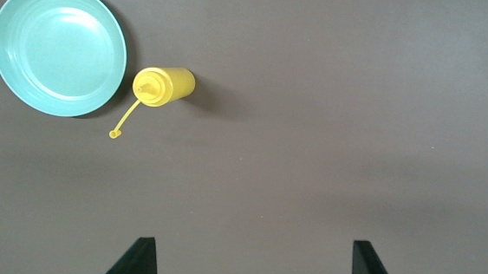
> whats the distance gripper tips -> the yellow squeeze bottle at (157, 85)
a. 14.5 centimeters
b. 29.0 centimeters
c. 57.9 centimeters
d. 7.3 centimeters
b. 29.0 centimeters
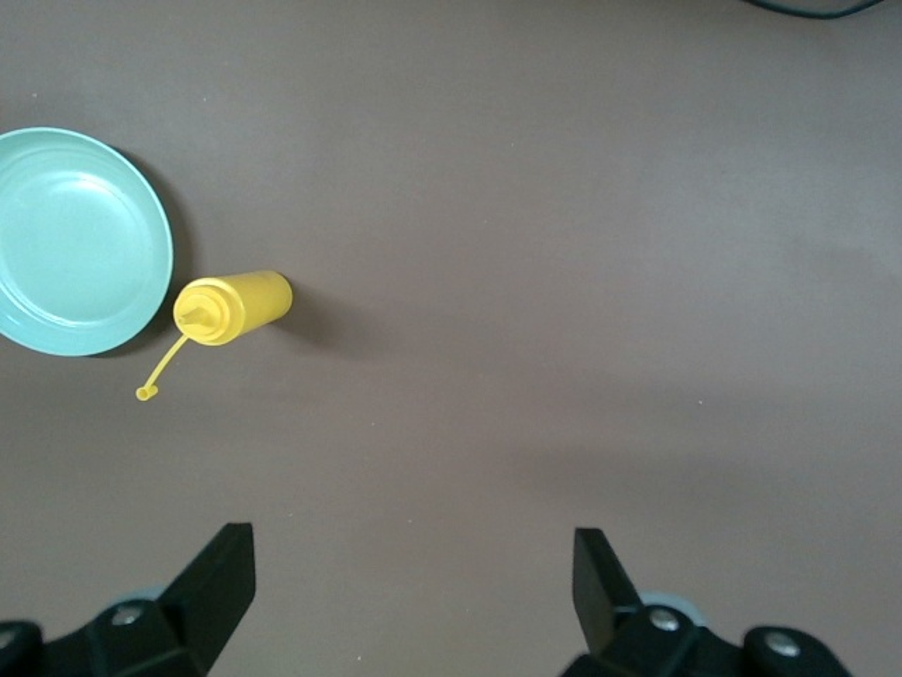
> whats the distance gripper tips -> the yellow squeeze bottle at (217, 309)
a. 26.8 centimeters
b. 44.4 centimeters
a. 26.8 centimeters
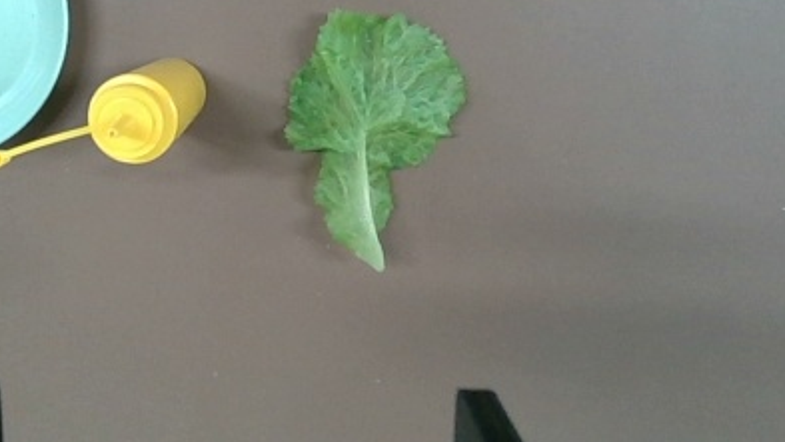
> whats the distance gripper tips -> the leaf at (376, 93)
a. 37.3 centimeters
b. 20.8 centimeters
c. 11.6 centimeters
a. 37.3 centimeters
